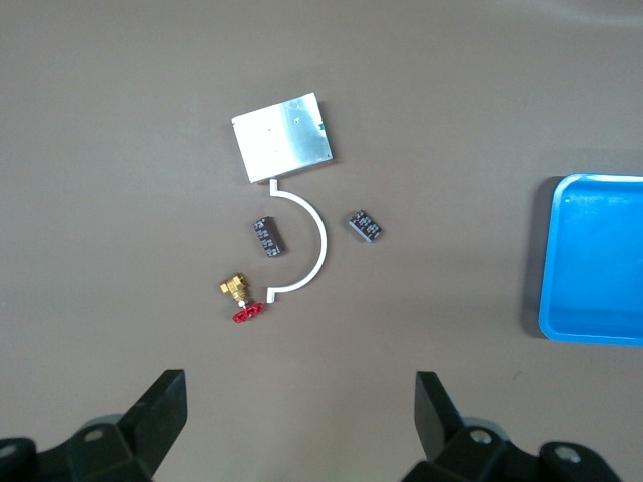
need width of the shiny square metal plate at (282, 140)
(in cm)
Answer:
About 12.9 centimetres.
